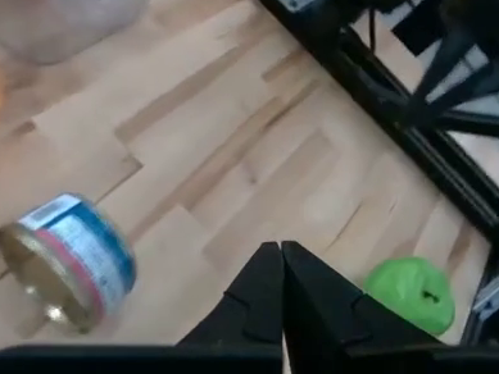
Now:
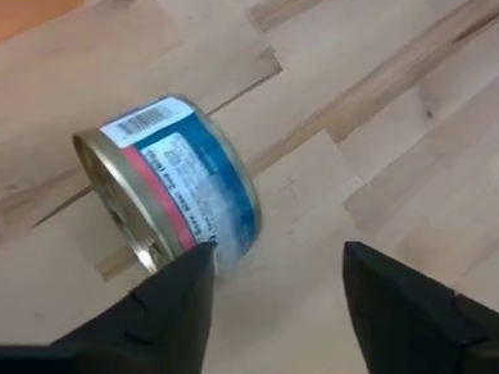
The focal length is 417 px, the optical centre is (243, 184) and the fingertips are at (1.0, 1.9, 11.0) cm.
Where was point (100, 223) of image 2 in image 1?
[16, 297]
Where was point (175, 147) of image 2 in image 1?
[70, 224]
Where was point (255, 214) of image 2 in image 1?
[133, 268]
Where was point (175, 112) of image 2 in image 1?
[68, 202]
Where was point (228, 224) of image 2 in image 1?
[112, 268]
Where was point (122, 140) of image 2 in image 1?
[34, 225]
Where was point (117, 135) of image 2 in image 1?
[30, 222]
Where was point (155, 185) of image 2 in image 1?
[61, 249]
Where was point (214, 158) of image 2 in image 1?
[97, 227]
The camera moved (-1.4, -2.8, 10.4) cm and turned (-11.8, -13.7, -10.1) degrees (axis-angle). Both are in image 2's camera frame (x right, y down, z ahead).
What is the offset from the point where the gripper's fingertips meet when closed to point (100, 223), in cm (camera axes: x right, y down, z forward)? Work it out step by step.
Match in image 1: (16, 297)
Lens distortion: small
With the camera's turn undone = (16, 297) rotated by (11.8, 13.7, 10.1) degrees = (129, 174)
Shift in y = 174 - 223 = -49 px
Pixels from centre = 174 - 184 = -10 px
Depth = (focal length * move down - pixels from centre * move ahead) / shift = (417 * (-2.8) - (-10) * 10.4) / (-49) = (-1167.6 - (-104)) / (-49) = -1063.6 / (-49) = 21.7 cm
Right of the camera = (x - centre x) * depth / focal length = (100 - 243) * 21.7 / 417 = -7.4 cm
Down from the camera = (y - centre y) * depth / focal length = (223 - 184) * 21.7 / 417 = 2.0 cm
From the fingertips = (right, down, depth) - fingertips = (-7.4, 2.0, 21.7) - (1.0, 1.9, 11.0) = (-8.4, 0.1, 10.7) cm
Between the fingers? no
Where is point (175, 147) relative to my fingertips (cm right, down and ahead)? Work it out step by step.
Match in image 1: (70, 224)
Lens distortion: small
With the camera's turn undone = (70, 224) rotated by (11.8, 13.7, 10.1) degrees = (181, 117)
Shift in y = 117 - 147 = -30 px
Pixels from centre = 117 - 184 = -67 px
Depth = (focal length * move down - pixels from centre * move ahead) / shift = (417 * (-2.8) - (-67) * 10.4) / (-30) = (-1167.6 - (-696.8)) / (-30) = -470.8 / (-30) = 15.7 cm
Right of the camera = (x - centre x) * depth / focal length = (175 - 243) * 15.7 / 417 = -2.6 cm
Down from the camera = (y - centre y) * depth / focal length = (147 - 184) * 15.7 / 417 = -1.4 cm
From the fingertips = (right, down, depth) - fingertips = (-2.6, -1.4, 15.7) - (1.0, 1.9, 11.0) = (-3.6, -3.3, 4.7) cm
Between the fingers? no
